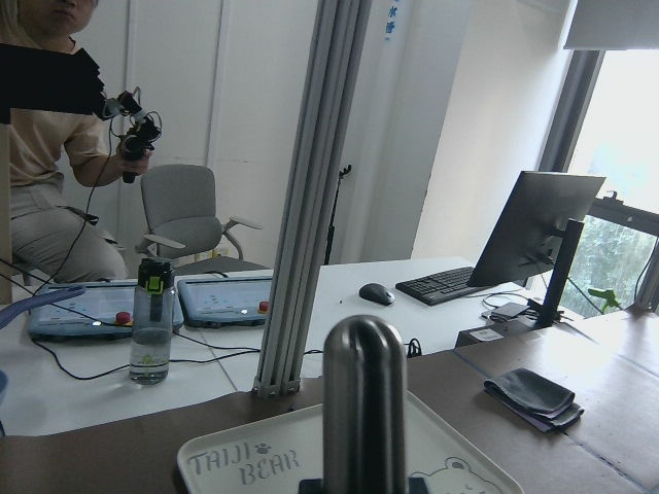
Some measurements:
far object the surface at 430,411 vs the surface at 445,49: the surface at 445,49
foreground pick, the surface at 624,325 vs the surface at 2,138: the surface at 2,138
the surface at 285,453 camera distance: 61.9cm
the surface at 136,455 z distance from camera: 57.5cm
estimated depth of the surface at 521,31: 256.8cm
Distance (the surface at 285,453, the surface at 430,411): 24.9cm
